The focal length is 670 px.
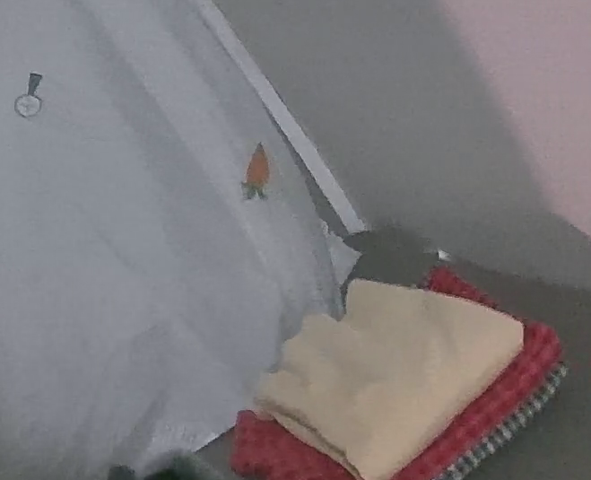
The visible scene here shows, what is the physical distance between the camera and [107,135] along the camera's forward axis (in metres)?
0.687

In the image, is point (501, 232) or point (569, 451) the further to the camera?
point (501, 232)

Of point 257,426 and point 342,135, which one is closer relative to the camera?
point 257,426

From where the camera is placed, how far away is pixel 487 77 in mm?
521

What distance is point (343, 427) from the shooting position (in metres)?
0.486

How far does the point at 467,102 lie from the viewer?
560 mm

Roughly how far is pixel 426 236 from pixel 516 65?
0.313m

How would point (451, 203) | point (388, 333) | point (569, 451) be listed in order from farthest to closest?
1. point (451, 203)
2. point (388, 333)
3. point (569, 451)

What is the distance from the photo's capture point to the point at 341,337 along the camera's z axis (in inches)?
23.56

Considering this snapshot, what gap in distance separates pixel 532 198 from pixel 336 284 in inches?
11.19

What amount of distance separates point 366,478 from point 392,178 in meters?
0.385

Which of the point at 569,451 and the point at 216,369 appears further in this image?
the point at 216,369

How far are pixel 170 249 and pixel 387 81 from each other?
0.293 m

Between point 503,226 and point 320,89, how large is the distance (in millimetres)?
247

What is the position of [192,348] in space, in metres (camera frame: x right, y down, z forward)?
(-0.114, 0.121, 0.735)

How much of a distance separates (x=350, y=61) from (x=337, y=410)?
338 millimetres

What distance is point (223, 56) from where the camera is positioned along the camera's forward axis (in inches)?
29.72

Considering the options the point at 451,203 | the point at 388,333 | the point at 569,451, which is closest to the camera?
the point at 569,451

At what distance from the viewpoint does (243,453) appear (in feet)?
1.871

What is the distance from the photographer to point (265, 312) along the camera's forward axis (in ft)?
2.466

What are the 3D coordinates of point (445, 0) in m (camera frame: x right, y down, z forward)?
(0.123, -0.187, 0.495)

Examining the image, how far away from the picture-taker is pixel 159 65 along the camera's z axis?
2.314 ft

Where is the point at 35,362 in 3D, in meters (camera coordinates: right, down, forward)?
(-0.274, 0.129, 0.661)
